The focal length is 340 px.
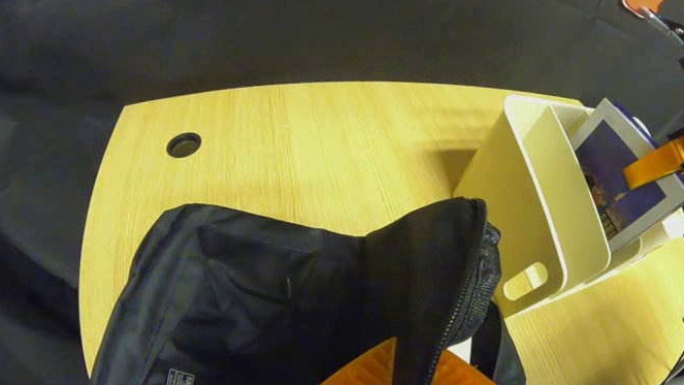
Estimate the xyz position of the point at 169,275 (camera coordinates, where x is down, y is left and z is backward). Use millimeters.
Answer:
(89, 180, -295)

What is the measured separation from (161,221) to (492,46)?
0.63 m

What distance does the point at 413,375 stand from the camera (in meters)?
0.10

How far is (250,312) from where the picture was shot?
303 mm

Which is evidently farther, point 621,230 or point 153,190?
point 153,190

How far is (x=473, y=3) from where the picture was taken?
44.2 centimetres

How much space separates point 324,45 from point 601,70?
671 millimetres

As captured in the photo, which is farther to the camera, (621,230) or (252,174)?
(252,174)

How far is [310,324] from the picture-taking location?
0.988 ft

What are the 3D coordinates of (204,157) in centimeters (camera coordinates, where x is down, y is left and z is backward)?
(-6.4, 21.5, -48.1)

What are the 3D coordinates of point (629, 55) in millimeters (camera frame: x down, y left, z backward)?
(-427, -687, -523)

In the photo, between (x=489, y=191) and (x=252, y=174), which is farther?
(x=252, y=174)

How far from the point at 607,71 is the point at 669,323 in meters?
0.70

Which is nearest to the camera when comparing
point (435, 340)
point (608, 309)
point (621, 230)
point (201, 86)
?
point (435, 340)

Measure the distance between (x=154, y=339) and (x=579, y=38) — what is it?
0.90 meters

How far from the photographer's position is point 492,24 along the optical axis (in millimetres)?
485

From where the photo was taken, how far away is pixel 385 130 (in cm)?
55.0

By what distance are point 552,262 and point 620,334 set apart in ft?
1.00

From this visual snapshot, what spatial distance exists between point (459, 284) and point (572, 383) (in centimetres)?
40.1

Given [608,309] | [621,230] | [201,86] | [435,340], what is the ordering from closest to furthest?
[435,340], [621,230], [608,309], [201,86]

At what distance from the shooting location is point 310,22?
45.9 cm

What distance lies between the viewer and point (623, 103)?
0.70 meters

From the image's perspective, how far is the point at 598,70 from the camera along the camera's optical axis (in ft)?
1.92
